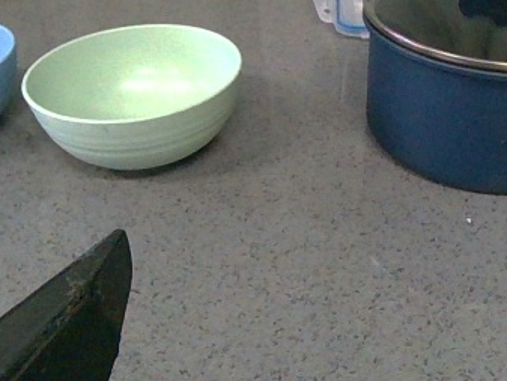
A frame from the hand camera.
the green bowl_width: 12.1 centimeters
